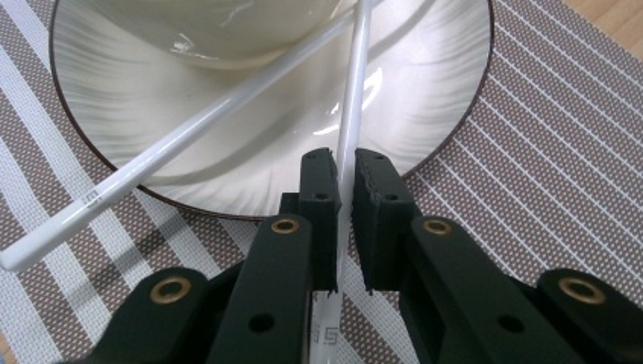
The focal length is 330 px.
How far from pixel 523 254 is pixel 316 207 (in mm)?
108

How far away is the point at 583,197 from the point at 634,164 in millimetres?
31

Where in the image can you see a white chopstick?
[349,128]

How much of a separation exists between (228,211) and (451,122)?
8.9 cm

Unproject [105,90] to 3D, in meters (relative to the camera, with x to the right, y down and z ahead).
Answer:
(-0.093, -0.040, 0.141)

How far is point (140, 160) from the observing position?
0.110 meters

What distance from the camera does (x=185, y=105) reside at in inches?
5.96

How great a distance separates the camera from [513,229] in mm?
142

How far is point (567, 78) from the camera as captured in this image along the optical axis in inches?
6.36

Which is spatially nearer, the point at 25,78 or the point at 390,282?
the point at 390,282

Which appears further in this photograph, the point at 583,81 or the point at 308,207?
the point at 583,81

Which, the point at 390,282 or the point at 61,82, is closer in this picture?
the point at 390,282

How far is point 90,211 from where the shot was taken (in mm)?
106

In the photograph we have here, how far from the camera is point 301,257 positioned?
65 mm

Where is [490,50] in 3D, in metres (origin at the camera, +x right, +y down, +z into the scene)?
(0.067, -0.052, 0.129)

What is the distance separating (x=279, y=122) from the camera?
150mm

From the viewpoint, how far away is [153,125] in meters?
0.145

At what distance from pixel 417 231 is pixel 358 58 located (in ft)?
0.230
